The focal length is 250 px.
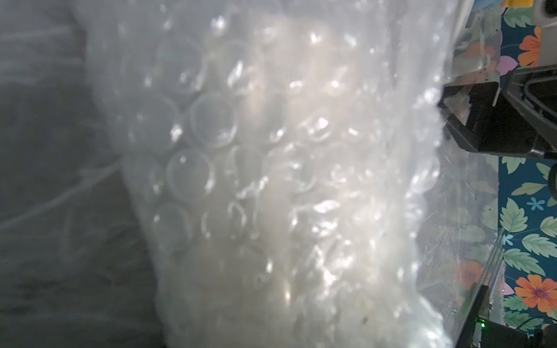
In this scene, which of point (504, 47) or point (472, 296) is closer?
point (472, 296)

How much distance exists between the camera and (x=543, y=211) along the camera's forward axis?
0.51 m

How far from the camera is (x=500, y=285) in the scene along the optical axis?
0.56 meters

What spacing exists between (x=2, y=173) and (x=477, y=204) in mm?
527

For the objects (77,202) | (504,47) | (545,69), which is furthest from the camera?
(504,47)

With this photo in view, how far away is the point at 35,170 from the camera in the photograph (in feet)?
0.23

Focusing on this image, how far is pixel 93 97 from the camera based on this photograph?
0.251ft

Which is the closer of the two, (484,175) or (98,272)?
(98,272)

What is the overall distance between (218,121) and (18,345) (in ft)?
0.25

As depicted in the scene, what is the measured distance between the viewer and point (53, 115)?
2.81 inches

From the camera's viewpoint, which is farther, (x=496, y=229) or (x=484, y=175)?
(x=496, y=229)

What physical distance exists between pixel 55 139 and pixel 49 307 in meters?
0.04

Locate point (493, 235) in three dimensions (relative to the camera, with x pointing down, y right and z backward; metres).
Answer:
(0.123, 0.458, -0.515)

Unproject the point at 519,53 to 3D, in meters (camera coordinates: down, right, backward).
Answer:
(-0.224, 0.480, -0.494)

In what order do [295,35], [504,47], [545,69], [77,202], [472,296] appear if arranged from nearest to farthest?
[295,35] < [77,202] < [545,69] < [472,296] < [504,47]

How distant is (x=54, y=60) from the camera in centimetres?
7.2

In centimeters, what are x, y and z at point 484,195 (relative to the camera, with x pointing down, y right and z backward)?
(3.7, 37.0, -43.8)

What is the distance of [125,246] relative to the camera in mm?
82

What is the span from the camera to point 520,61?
1.624 ft

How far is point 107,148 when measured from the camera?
0.08 metres

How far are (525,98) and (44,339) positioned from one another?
0.25 meters
